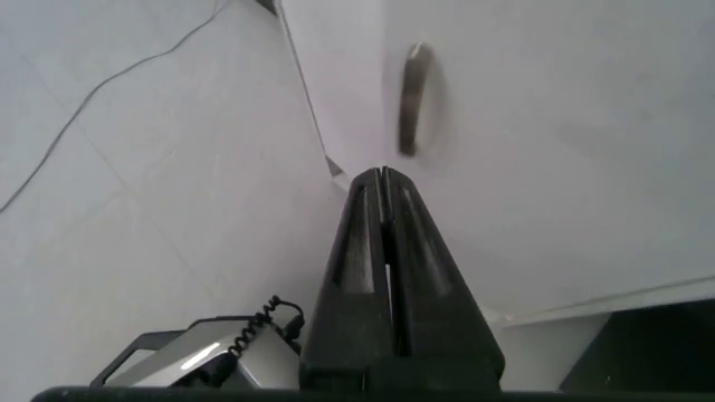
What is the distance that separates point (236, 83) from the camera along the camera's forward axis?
1158 millimetres

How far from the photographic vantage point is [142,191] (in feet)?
3.503

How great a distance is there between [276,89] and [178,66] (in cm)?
37.8

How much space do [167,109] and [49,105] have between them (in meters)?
0.401

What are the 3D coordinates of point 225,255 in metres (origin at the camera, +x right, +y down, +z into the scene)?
(-0.341, 0.151, 0.968)

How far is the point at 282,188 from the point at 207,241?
0.815 feet

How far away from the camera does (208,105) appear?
113.8 cm

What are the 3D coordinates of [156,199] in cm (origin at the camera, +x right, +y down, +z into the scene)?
(-56.9, 0.4, 105.5)

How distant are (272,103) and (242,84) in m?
0.131

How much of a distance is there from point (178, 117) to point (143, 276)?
48.8 centimetres

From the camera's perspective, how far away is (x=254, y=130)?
1080 mm

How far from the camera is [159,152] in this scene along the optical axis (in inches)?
43.41

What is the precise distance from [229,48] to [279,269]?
2.530 feet

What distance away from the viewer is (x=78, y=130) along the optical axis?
1147mm

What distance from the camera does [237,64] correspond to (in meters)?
1.187

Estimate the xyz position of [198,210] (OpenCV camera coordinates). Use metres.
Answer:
(-0.435, 0.035, 1.022)

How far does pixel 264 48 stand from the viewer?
1177 mm

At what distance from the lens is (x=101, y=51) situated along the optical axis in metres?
1.265
